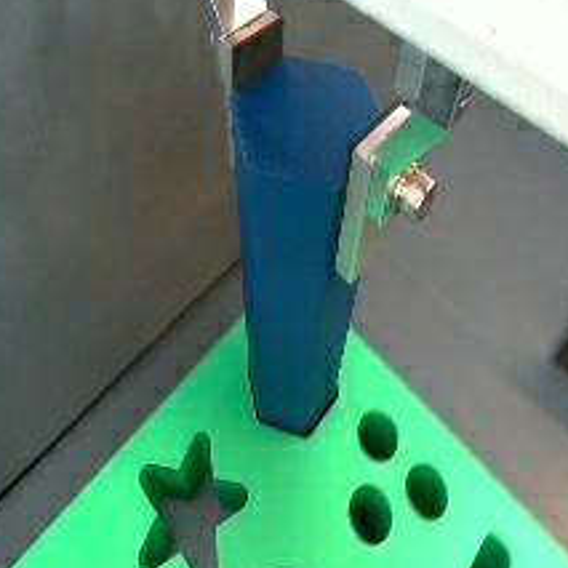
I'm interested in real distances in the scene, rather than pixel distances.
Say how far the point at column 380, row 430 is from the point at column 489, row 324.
The 3D distance between the point at column 380, row 430 and the point at column 489, row 324 comes to 13.6 cm.
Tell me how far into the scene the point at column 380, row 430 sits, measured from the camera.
The distance between the lens and the point at column 380, row 430 is 24.2 cm.
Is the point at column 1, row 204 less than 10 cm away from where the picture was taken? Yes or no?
no
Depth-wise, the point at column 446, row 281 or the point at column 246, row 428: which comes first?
Comparing the point at column 446, row 281 and the point at column 246, row 428, the smaller distance from the camera belongs to the point at column 246, row 428.
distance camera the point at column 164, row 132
The point at column 164, row 132 appears at a camera distance of 29.2 cm.
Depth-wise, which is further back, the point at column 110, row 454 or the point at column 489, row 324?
Between the point at column 489, row 324 and the point at column 110, row 454, the one that lies farther from the camera is the point at column 489, row 324.
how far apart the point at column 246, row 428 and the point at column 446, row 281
A string stretched from the point at column 246, row 428 to the point at column 446, row 281 would measure 19.6 cm.
